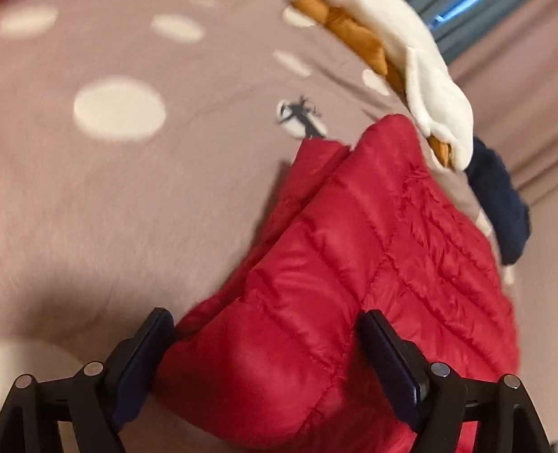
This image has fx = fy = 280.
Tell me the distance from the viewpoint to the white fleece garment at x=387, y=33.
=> 42.8 centimeters
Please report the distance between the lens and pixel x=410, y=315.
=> 12.9 centimeters
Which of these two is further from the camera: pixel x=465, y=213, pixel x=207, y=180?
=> pixel x=465, y=213
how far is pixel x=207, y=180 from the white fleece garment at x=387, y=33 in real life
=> 51.6 centimeters
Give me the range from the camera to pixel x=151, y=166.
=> 15.4 centimeters
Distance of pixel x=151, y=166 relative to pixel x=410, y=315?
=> 17.1 centimeters
